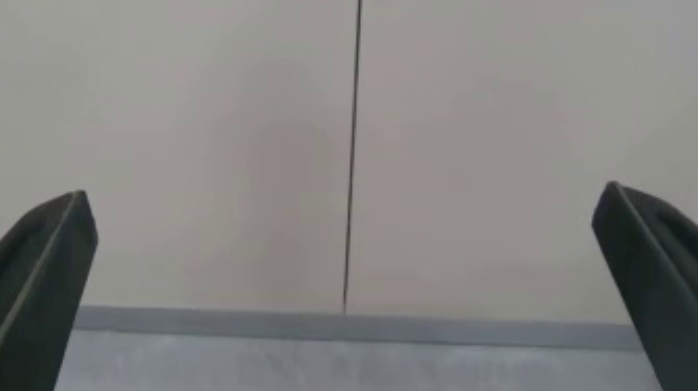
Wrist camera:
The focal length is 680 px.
From where this photo was taken, how far away is the surface at <374, 383>?
0.937 m
Tell me whether the surface at <605, 42> is closer to the camera than the surface at <380, 202>.
Yes
Quick one: depth of the surface at <415, 17>?
0.623 m
If you measured straight from the surface at <374, 383> to the surface at <436, 236> with a ruler, what would you get?
0.268 m
